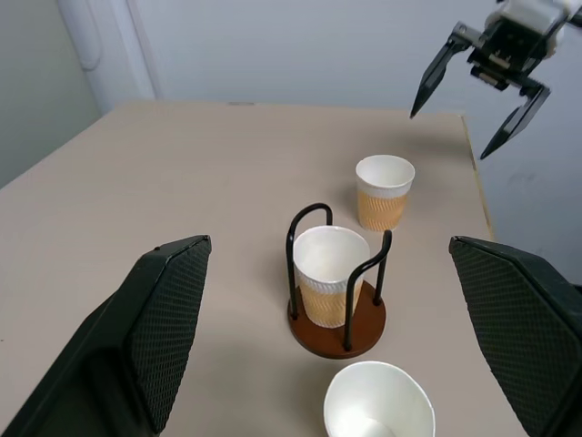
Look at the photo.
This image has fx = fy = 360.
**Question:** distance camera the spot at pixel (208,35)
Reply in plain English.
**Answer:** Roughly 862 millimetres.

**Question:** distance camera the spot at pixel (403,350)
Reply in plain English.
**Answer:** Roughly 349 millimetres.

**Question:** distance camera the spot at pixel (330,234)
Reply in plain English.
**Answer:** Roughly 346 millimetres.

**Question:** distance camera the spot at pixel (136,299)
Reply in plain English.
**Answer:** Roughly 64 millimetres.

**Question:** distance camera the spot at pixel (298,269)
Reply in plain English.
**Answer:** Roughly 311 millimetres.

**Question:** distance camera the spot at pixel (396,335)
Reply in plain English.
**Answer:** Roughly 362 millimetres.

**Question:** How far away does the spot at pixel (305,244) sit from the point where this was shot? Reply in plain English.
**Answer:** It's about 339 millimetres away.

